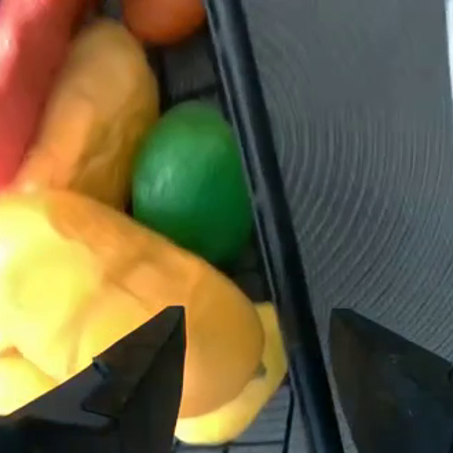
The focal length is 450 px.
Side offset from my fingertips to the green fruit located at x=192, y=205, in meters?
0.023 m to the left
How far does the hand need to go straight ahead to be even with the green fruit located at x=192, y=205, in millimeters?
73 mm
